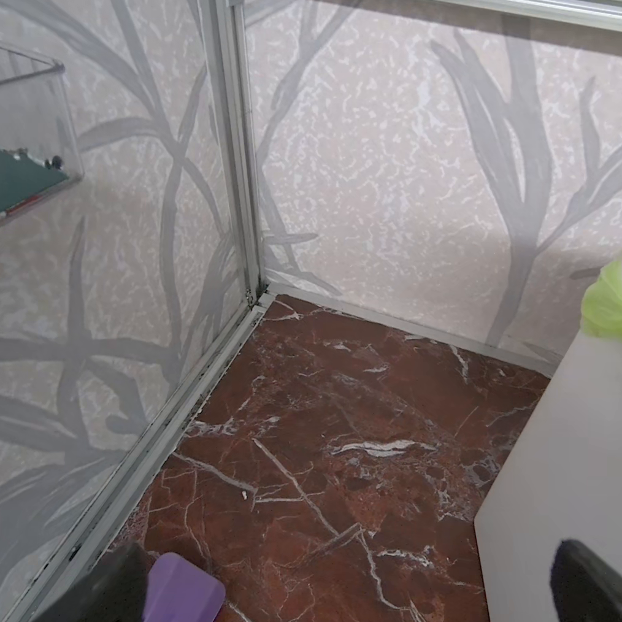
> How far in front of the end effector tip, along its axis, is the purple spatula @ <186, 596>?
Around 6.3 in.
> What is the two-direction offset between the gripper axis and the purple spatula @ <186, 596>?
5.4 in to the left / 10.2 in down.
